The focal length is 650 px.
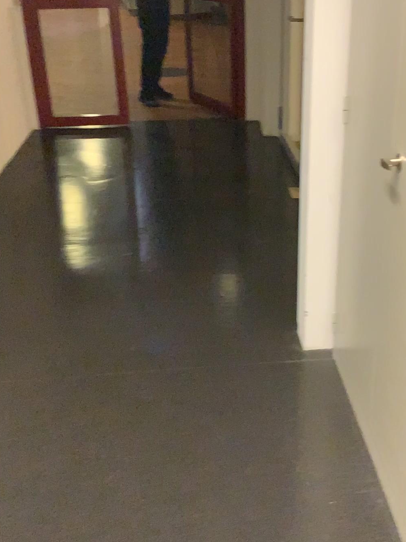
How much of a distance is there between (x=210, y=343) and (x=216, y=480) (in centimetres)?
72

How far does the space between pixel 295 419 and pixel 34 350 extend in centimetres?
108

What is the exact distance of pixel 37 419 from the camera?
7.30 feet

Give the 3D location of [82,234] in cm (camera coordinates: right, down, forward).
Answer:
(-67, -21, 366)

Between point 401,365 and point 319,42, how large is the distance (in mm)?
1060

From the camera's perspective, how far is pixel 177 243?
351 cm

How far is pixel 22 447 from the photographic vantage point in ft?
6.93

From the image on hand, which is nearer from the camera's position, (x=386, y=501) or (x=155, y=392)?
(x=386, y=501)

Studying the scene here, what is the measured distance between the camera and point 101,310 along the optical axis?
2.88m

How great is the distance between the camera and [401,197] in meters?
1.53

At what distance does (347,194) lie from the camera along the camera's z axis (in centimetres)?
191

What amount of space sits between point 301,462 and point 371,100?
3.58 feet

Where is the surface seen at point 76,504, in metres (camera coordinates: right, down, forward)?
(-0.36, 0.66, 1.90)

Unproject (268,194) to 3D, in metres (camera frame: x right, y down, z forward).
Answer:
(0.42, -0.49, 4.13)

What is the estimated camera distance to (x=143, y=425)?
217 centimetres

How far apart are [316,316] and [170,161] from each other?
2.66 m

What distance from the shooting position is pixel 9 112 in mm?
4964

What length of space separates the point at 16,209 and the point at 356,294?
2.69m

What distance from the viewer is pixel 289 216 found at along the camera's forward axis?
381 centimetres
